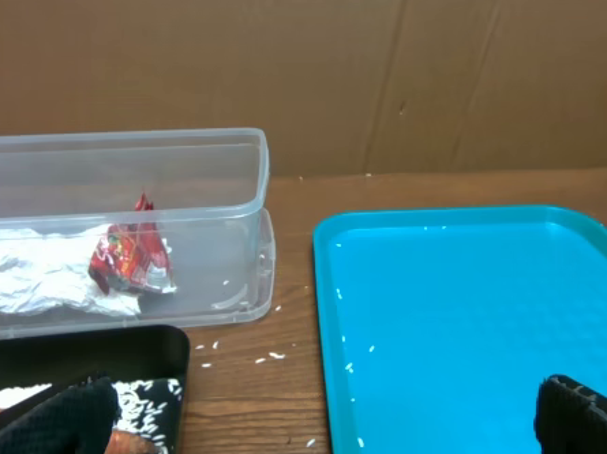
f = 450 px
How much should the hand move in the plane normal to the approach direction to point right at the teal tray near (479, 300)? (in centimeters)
13.0 cm to the right / 14.5 cm down
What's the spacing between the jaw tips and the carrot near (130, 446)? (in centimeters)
~20.8 cm
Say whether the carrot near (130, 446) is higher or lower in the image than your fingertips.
lower
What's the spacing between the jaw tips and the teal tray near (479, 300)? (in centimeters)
~31.3 cm
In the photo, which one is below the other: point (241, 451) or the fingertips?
point (241, 451)
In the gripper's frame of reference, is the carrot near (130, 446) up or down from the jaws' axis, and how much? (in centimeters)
14.4 cm down
